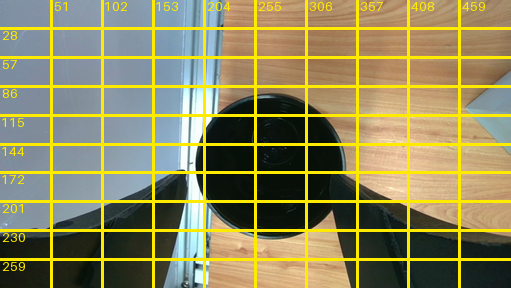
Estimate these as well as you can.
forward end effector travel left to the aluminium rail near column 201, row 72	191 mm
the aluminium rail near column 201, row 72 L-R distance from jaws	72 mm to the left
